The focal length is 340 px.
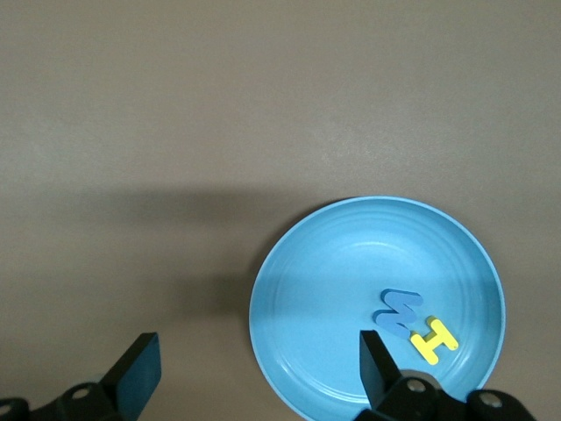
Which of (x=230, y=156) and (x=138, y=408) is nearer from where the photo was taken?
(x=138, y=408)

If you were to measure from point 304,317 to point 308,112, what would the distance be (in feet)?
0.55

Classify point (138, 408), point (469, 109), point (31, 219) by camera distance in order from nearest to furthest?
point (138, 408) → point (469, 109) → point (31, 219)

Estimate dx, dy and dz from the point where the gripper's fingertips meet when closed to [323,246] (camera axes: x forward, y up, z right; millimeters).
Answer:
(110, 32, 44)

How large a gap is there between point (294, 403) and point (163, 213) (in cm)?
19.0

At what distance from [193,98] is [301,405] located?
0.27 metres

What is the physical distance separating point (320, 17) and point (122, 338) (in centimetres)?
31.8

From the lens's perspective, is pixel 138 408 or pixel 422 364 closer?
pixel 138 408

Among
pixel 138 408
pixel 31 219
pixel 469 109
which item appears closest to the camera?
pixel 138 408

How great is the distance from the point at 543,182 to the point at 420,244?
112 millimetres

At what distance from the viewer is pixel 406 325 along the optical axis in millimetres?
281

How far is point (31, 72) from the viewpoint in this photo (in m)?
0.28

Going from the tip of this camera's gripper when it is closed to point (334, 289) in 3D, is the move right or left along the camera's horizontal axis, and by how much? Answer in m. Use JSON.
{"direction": "right", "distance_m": 0.054}

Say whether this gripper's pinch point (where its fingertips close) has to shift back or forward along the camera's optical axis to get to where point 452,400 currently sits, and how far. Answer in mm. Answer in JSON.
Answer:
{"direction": "back", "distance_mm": 60}

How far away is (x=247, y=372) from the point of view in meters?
0.29

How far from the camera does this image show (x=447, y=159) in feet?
0.90

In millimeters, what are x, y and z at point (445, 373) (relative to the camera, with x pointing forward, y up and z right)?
(275, -132, 134)

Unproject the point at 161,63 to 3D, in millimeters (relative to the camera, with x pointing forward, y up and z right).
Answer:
(276, 122, -99)

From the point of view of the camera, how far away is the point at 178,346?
0.30 meters

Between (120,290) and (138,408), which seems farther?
(120,290)

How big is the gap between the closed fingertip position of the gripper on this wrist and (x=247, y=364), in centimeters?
15.1

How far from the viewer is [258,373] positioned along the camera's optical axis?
295 millimetres

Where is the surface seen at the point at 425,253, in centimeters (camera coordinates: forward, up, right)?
(27.2, -3.4, 11.6)

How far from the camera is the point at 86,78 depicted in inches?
11.00

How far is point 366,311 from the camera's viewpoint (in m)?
0.28

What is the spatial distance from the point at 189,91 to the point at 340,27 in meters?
0.13

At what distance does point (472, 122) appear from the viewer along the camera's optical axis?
27.1cm
